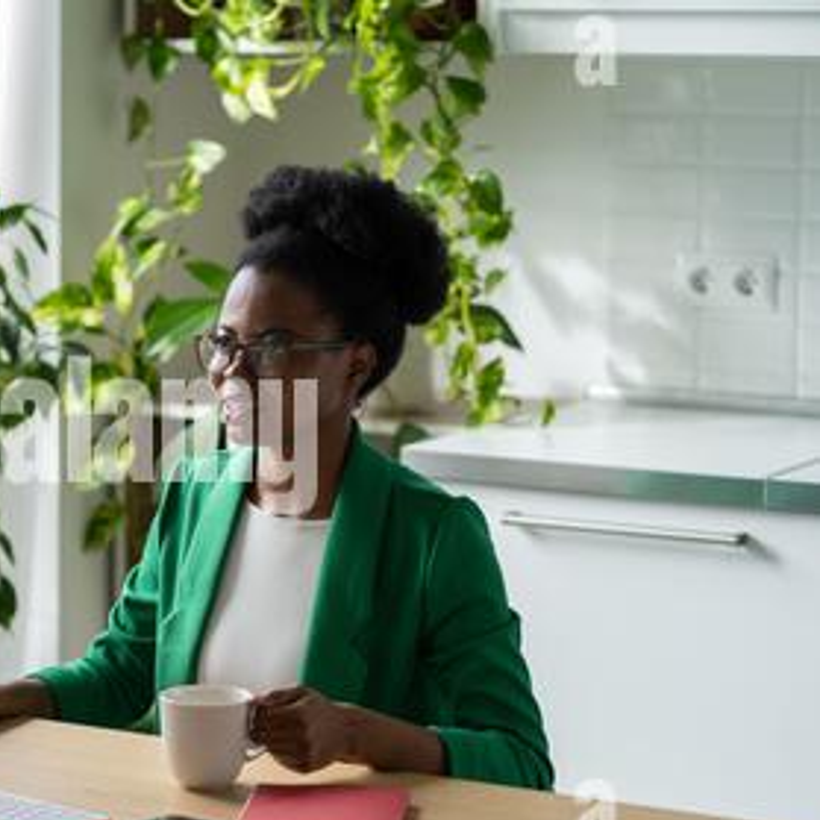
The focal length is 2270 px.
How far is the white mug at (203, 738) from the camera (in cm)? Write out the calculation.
Endpoints: (209, 684), (209, 791)
Physical size ~ 10.6 cm
Size in the image = 791 - 684 = 107 px
Distance = focal length * physical size / size in the image = 2270 * 10.6 / 107 = 224.9 cm
